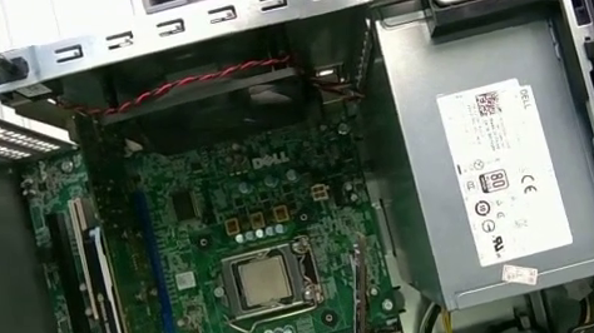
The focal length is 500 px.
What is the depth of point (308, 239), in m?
0.357
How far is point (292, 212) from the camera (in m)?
0.360
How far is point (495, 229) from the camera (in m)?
0.219
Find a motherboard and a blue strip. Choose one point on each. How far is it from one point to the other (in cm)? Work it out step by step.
Motherboard: pixel (199, 266), depth ~ 35.9 cm
Blue strip: pixel (140, 203), depth ~ 35.4 cm
Offset across the image ~ 6.1 cm
Depth offset = 35.9 - 35.4 = 0.5 cm
Distance = sqrt(offset across the image**2 + depth offset**2) = sqrt(6.1**2 + 0.5**2) = 6.1 cm
